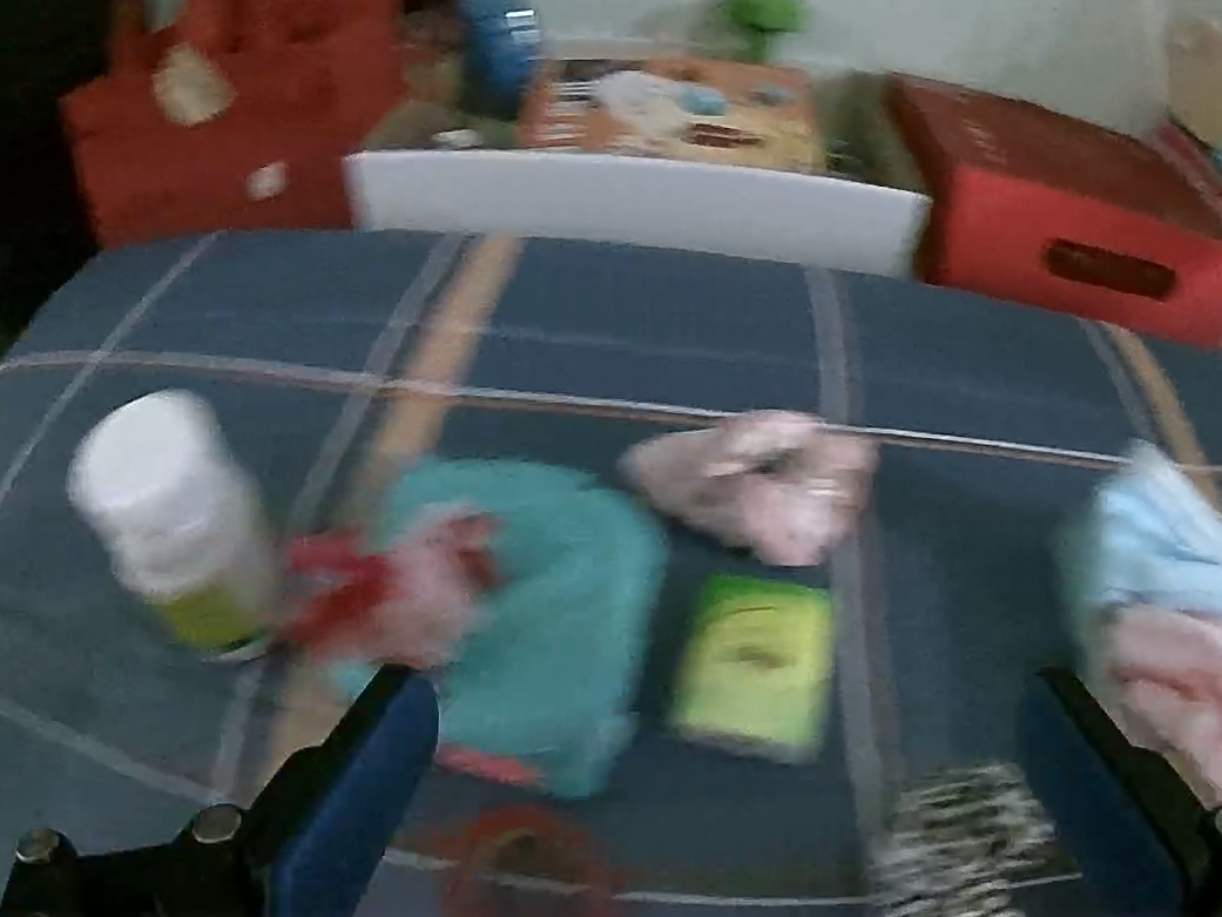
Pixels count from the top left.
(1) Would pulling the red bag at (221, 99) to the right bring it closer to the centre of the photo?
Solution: yes
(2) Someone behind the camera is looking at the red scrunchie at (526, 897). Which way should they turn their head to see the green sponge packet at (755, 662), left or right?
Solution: right
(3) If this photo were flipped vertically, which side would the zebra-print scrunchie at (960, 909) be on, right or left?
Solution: right
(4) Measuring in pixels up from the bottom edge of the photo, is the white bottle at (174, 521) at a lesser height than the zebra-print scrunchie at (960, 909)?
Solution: no
